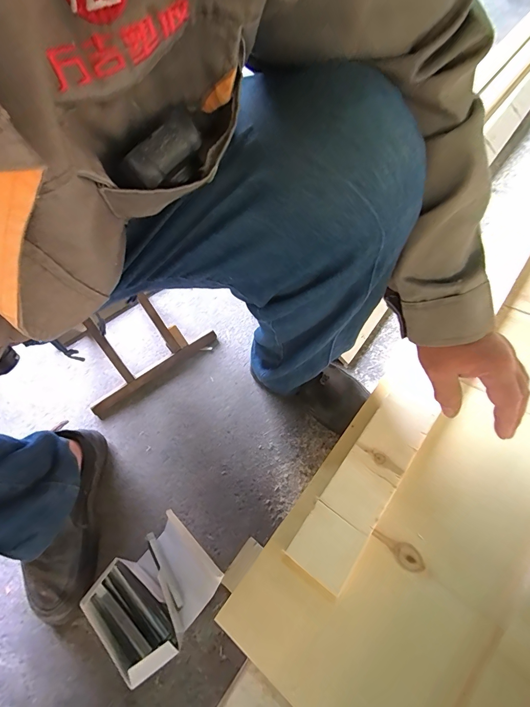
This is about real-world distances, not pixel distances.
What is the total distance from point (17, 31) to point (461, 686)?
58.6 cm

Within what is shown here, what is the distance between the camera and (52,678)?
0.463m

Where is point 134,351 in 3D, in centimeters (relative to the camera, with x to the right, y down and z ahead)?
(-28.4, -0.5, 72.8)

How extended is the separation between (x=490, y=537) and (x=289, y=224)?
0.451 meters

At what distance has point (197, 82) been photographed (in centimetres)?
19.1

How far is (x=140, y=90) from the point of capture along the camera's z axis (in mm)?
176

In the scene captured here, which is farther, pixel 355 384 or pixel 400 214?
pixel 355 384

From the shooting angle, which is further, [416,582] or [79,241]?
[416,582]

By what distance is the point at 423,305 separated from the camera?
345 mm

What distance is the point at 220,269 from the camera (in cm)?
30.8

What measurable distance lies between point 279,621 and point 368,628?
4.03 inches

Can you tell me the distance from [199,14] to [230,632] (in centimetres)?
51.8

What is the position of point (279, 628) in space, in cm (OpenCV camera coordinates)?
(1.6, 31.6, 38.4)

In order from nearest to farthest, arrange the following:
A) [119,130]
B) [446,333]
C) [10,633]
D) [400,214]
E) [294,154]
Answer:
[119,130]
[294,154]
[400,214]
[446,333]
[10,633]

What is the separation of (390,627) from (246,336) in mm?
532

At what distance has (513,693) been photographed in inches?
13.15

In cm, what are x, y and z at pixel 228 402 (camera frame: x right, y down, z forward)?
(-7.2, 9.7, 66.1)

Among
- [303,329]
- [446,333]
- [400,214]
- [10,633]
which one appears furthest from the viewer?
[10,633]

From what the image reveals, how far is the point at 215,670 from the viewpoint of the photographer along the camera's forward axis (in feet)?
1.493

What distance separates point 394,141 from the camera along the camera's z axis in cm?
21.4

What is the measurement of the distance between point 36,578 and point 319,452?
468mm

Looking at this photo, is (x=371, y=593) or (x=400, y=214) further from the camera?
(x=371, y=593)

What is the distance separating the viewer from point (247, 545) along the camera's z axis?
1.705 feet
